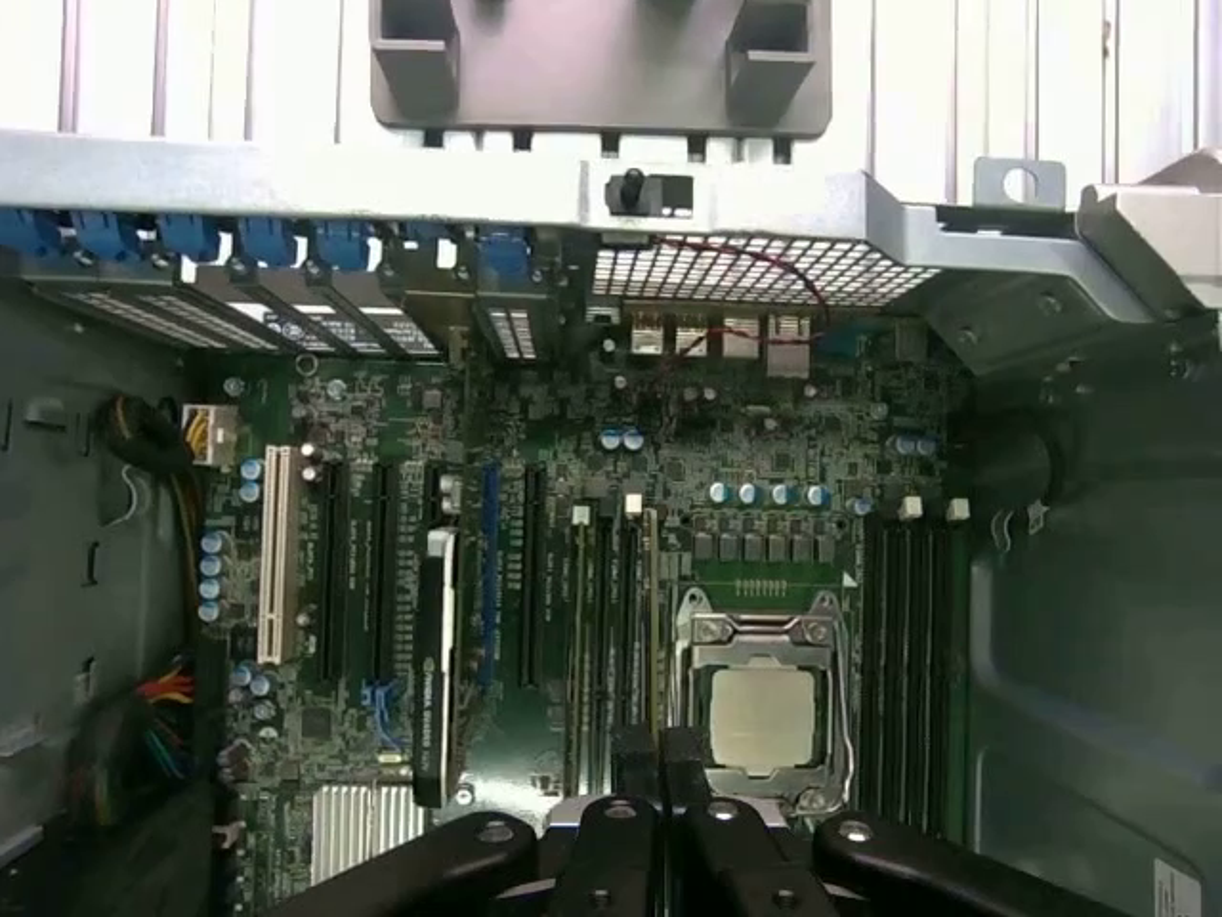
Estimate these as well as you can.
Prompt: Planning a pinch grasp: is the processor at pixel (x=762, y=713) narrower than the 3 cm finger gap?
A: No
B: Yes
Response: A

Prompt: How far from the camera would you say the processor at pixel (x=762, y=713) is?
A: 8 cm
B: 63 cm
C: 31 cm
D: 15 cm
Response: C

